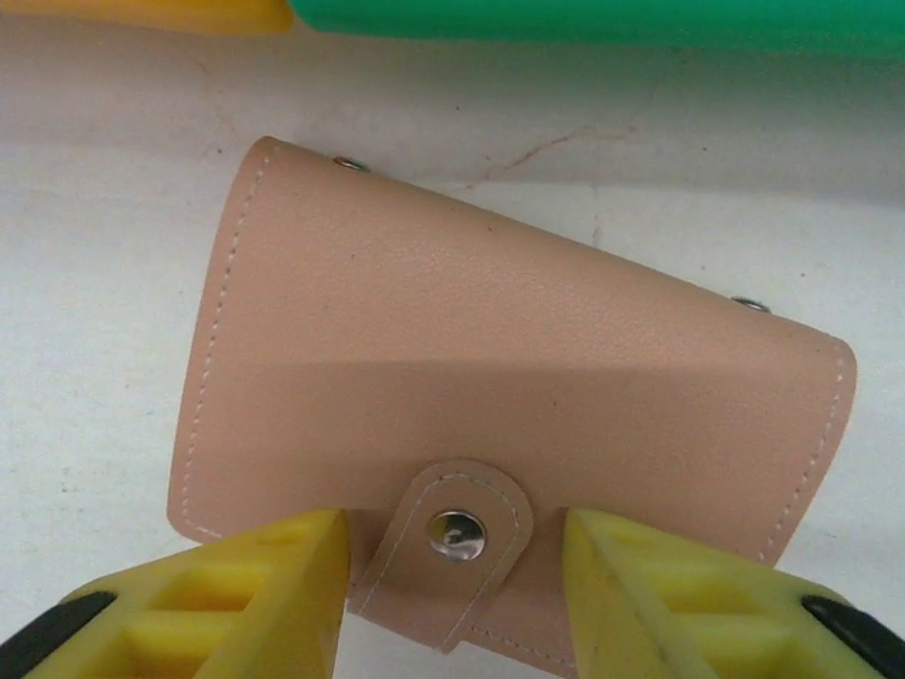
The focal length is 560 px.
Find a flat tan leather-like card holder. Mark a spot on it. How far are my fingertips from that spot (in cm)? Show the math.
Where the fingertips would meet: at (457, 538), depth ~ 9.4 cm
Flat tan leather-like card holder: at (495, 368), depth ~ 8.8 cm
Forward = object depth - fingertip depth = 8.8 - 9.4 = -0.6 cm
Right of the fingertips ~ 0.6 cm
Down from the fingertips ~ -2.9 cm
Straight-line distance = sqrt(forward**2 + right**2 + down**2) = sqrt((-0.6)**2 + 0.6**2 + (-2.9)**2) = 3.0 cm
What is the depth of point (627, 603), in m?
0.063
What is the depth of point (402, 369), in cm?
9.0
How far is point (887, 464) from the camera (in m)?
0.107
